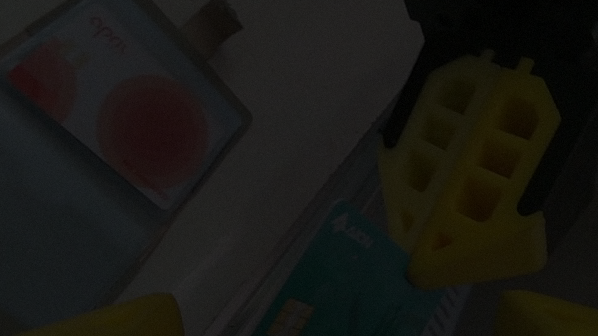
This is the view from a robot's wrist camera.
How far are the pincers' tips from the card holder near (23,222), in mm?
151 mm.
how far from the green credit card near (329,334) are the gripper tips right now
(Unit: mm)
19 mm.
